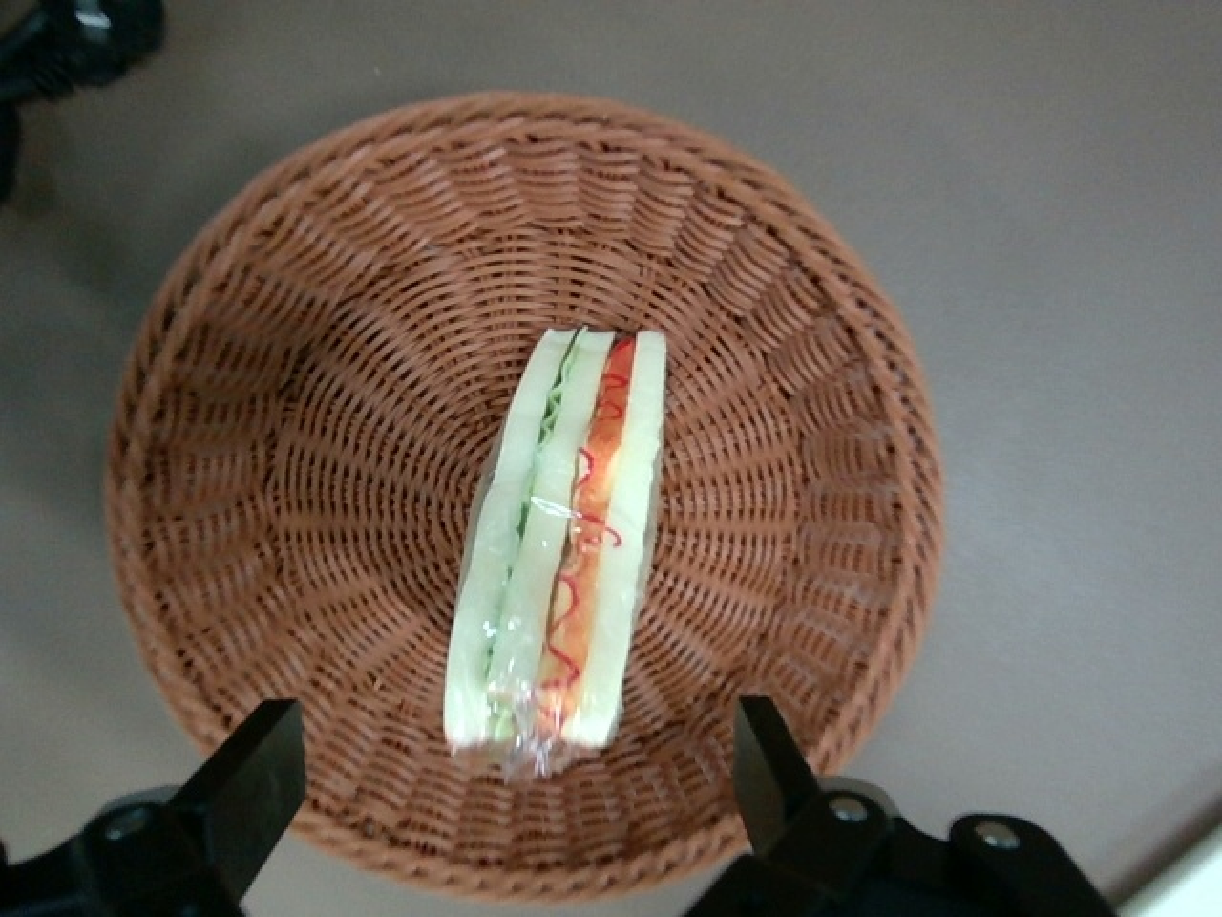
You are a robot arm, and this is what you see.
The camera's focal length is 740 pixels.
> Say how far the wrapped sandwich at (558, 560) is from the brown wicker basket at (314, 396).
13.8 cm
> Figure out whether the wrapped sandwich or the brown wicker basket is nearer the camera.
the wrapped sandwich
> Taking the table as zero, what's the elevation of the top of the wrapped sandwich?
12.9 cm
